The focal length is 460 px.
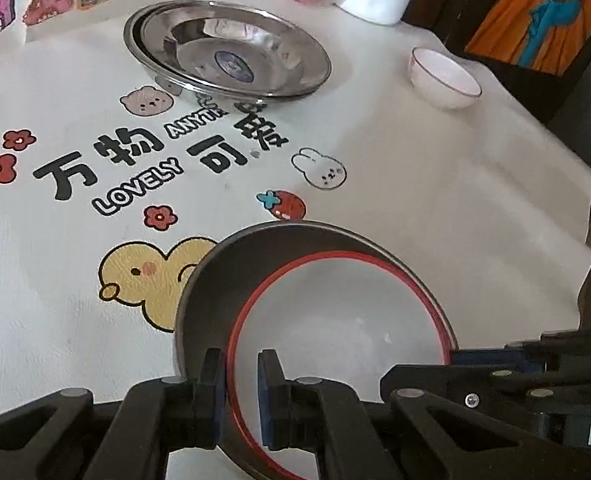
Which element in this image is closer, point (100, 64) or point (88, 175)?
point (88, 175)

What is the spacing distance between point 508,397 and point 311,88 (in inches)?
10.64

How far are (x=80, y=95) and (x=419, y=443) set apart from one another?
1.024 feet

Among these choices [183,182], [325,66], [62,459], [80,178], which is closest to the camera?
[62,459]

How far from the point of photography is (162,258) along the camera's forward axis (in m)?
0.236

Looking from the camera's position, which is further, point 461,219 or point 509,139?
point 509,139

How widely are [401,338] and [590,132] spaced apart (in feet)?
6.904

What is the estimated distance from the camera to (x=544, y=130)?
57.2 cm

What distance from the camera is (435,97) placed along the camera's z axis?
1.507 feet

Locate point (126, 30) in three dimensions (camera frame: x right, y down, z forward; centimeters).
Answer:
(-12.7, -16.5, 31.7)

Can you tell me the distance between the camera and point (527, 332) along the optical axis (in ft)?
1.000

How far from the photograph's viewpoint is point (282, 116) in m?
0.359

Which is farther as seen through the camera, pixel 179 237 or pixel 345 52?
pixel 345 52

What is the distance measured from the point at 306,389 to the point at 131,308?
0.134 meters

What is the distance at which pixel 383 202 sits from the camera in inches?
13.11

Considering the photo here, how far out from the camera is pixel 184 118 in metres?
0.316

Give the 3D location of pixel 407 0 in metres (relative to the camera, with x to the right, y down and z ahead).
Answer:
(0.161, -0.326, 0.563)

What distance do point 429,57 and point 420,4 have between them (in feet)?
0.906

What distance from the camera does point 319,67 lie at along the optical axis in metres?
0.367

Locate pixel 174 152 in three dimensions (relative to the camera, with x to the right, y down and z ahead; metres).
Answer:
(-0.078, -0.057, 0.291)

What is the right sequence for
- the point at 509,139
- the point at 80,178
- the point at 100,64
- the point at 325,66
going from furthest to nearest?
the point at 509,139 > the point at 325,66 > the point at 100,64 > the point at 80,178

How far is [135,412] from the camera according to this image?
0.273ft

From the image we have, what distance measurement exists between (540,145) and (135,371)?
0.545 m
